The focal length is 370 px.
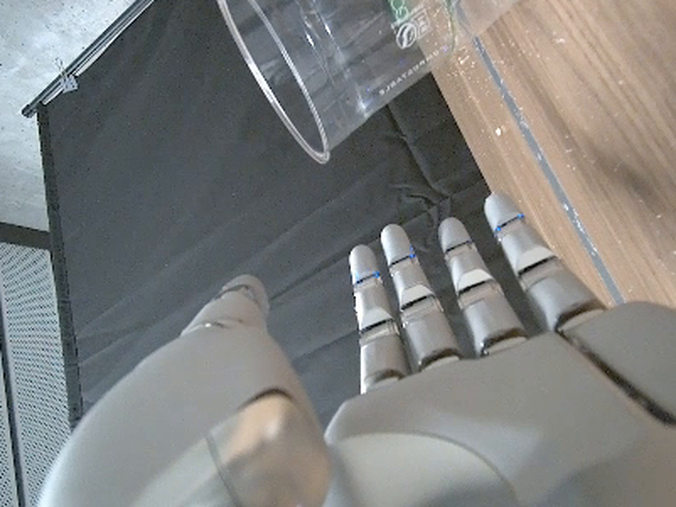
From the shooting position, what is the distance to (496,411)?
0.186 feet

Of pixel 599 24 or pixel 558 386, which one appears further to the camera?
pixel 599 24

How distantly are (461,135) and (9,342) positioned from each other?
1658mm

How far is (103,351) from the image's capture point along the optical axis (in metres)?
0.779

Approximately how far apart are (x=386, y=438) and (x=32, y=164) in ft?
5.658

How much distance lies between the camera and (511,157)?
0.328 meters

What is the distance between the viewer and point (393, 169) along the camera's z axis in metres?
0.594

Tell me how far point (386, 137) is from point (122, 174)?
61.0 cm

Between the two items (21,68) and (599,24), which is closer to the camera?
(599,24)

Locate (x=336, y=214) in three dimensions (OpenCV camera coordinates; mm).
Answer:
(1, -58, 621)

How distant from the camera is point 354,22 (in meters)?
0.162

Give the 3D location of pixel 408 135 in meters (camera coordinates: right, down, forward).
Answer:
(0.116, -0.173, 0.596)

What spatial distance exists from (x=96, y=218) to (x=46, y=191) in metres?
0.210

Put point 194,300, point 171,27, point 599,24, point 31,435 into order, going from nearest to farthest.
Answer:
point 599,24, point 194,300, point 171,27, point 31,435

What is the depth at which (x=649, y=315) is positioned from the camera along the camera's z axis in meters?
0.060

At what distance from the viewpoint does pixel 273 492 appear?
1.94 inches

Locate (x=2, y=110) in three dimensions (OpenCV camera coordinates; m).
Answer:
(-0.951, -0.375, 1.206)

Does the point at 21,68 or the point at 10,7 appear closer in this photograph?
the point at 10,7

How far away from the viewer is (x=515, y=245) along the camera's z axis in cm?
11.3

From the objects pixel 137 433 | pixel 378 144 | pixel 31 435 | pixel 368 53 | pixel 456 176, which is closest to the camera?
pixel 137 433

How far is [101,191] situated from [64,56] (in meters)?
0.478

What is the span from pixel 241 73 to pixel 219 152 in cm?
15.6

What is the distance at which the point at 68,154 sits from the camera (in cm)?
99.0
